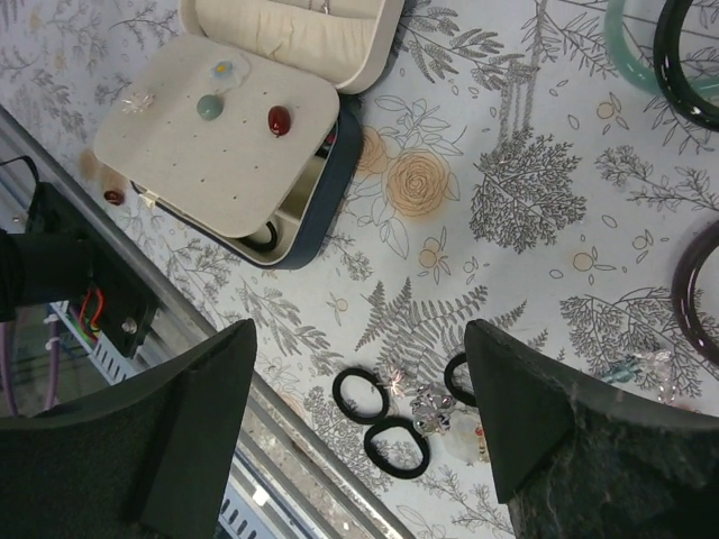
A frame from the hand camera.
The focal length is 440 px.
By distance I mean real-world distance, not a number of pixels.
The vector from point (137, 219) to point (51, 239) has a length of 7.4 cm.
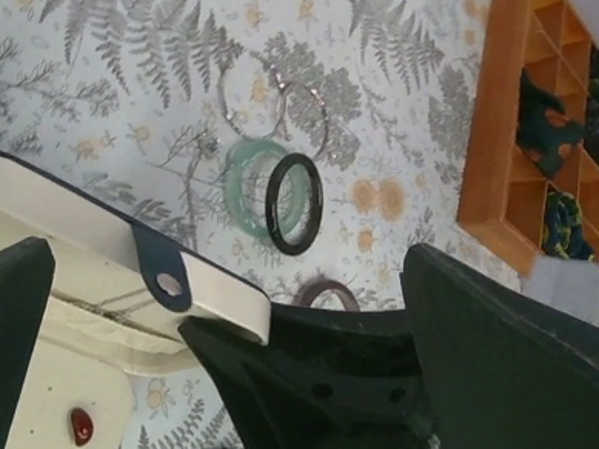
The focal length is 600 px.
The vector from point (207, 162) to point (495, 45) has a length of 43.8 cm.
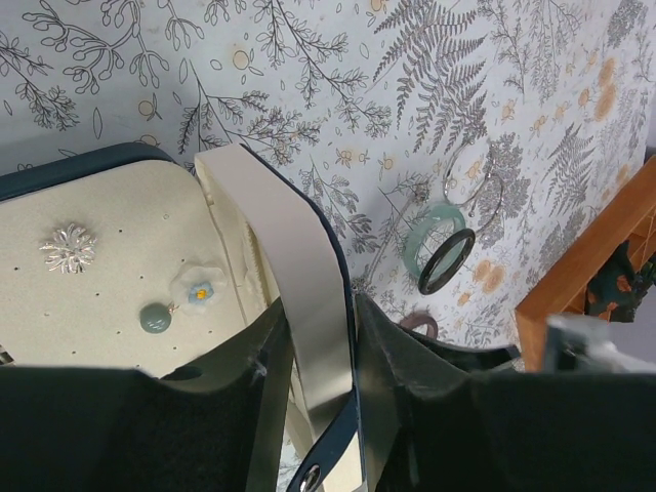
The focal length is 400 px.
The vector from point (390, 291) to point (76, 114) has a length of 27.8 cm.
